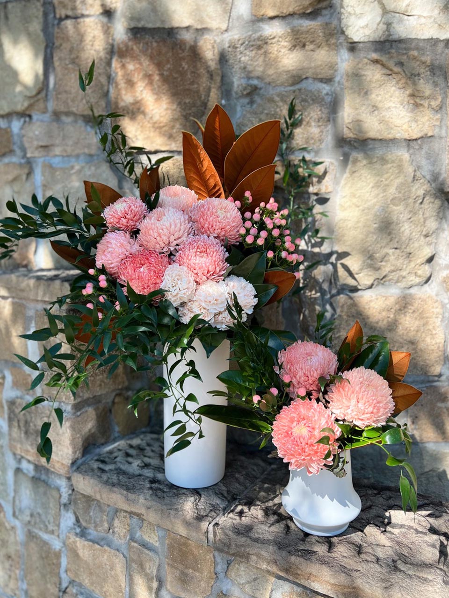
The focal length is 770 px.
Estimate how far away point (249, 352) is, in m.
1.168
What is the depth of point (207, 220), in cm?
122.5
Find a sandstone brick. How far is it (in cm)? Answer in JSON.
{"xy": [385, 222], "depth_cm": 136.5}
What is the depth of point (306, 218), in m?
1.408
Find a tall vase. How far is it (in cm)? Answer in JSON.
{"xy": [213, 441], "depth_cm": 132.4}
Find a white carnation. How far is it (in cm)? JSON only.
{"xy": [178, 284], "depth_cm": 117.3}
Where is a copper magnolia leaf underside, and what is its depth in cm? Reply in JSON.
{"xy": [218, 138], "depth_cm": 132.9}
